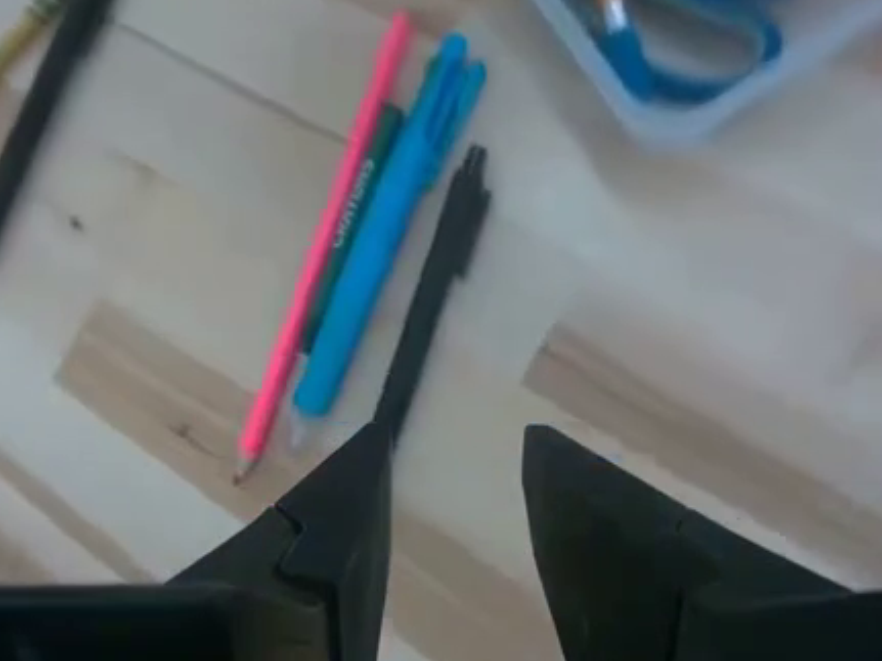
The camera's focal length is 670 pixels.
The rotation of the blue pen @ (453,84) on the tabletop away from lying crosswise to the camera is 65 deg.
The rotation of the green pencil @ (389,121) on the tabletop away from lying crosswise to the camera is 70 deg.
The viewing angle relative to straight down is 11 deg.
